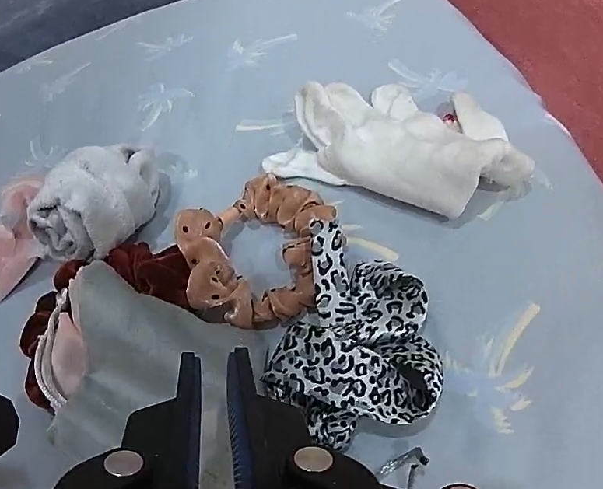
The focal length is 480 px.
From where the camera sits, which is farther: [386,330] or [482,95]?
[482,95]

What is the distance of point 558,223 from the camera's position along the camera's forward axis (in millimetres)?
197

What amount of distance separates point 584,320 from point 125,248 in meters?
0.20

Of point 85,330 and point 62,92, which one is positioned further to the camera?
point 62,92

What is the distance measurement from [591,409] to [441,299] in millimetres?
76

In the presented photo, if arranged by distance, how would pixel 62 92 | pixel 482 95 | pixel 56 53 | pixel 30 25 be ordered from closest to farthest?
pixel 482 95
pixel 62 92
pixel 56 53
pixel 30 25

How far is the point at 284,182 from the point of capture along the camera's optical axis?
0.771 ft

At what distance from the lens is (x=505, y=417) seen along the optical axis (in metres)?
0.15

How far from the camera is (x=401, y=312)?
17.3 cm

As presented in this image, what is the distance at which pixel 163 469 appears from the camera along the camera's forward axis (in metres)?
0.08

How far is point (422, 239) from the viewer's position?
204mm

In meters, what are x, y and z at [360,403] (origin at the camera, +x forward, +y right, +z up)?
(0.145, 0.020, -0.049)

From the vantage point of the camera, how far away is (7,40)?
501 millimetres

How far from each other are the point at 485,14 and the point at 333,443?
395 millimetres

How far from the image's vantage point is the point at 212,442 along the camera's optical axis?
14.4 cm

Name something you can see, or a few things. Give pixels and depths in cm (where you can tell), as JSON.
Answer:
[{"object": "black-and-white leopard-print band", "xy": [362, 345]}, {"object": "white cloth", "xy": [401, 155], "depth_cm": 20.4}, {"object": "grey pouch", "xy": [129, 345], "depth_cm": 14.7}, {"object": "tan dotted scrunchie", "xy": [254, 260], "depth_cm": 21.1}]

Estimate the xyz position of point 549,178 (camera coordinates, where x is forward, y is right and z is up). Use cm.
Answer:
(21.3, 12.3, 3.2)

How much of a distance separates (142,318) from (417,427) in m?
0.10
